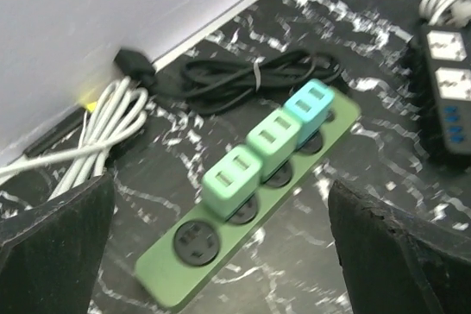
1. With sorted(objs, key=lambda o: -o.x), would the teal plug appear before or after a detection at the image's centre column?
before
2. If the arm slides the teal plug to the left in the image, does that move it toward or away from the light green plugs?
toward
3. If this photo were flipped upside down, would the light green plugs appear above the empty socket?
no
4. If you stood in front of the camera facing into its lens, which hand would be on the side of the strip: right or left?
right
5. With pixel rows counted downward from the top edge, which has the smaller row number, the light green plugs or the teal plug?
the teal plug
